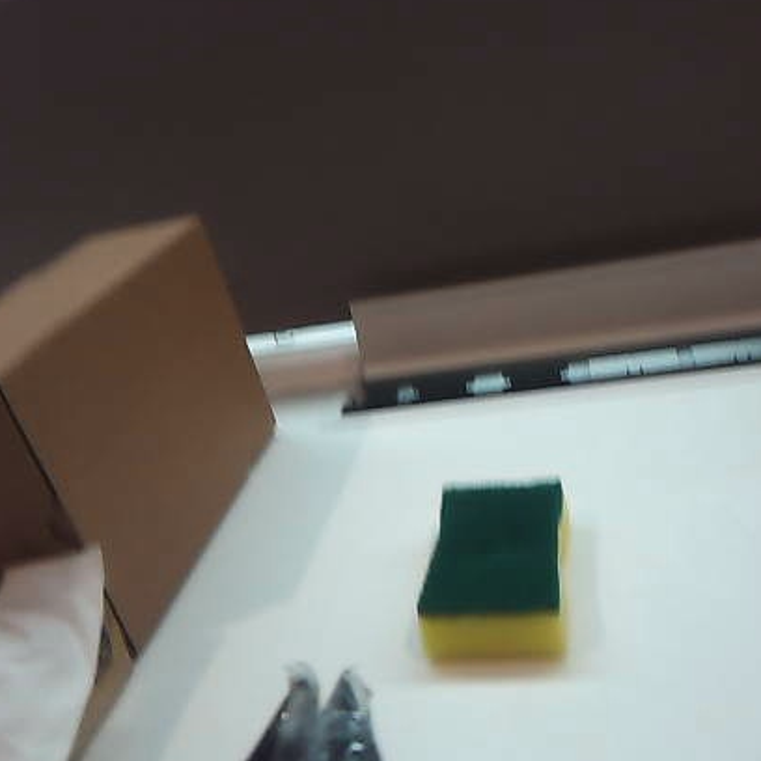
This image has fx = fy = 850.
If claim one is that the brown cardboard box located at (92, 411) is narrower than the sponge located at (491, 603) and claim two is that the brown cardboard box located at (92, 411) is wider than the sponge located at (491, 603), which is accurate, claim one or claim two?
claim two
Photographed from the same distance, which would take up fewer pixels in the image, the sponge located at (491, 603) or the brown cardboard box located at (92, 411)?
the sponge
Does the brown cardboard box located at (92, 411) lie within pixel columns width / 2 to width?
no
